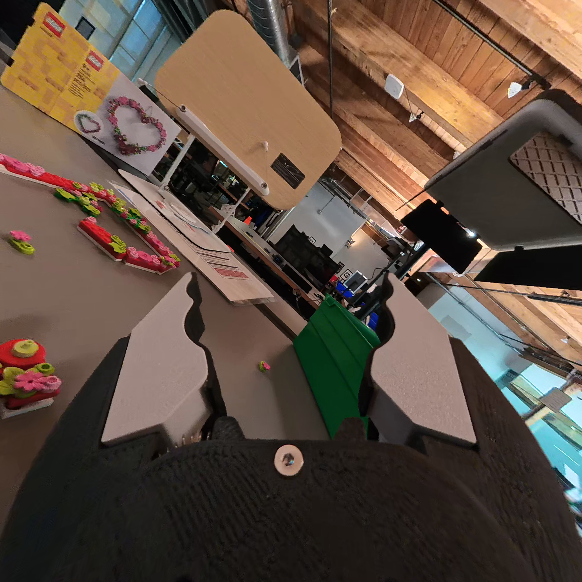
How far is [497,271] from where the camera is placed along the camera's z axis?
461 millimetres

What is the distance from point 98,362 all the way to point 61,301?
54 millimetres

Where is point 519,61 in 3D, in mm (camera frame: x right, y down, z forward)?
(2039, -2041, 2177)

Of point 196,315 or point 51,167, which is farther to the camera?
point 51,167

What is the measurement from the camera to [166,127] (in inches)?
21.71

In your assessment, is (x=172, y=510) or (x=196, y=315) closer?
(x=172, y=510)

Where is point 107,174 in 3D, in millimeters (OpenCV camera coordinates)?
(-311, -198, 413)

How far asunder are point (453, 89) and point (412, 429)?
13.315 feet

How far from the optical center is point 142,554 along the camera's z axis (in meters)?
0.039

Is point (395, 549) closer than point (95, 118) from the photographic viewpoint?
Yes

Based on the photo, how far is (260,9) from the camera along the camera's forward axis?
2.923m

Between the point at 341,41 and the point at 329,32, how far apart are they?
1.293 feet

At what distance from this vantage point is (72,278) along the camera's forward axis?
18.8cm

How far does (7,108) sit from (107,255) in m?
0.314

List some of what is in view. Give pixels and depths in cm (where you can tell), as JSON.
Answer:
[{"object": "printed sheet", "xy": [220, 261]}, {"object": "heart sections", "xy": [126, 248], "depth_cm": 25.2}, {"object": "loose flower", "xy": [19, 242], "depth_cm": 17.4}]

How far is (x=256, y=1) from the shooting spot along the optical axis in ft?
9.385

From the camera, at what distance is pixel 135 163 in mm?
562

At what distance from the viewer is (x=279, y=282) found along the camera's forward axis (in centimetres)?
183.2
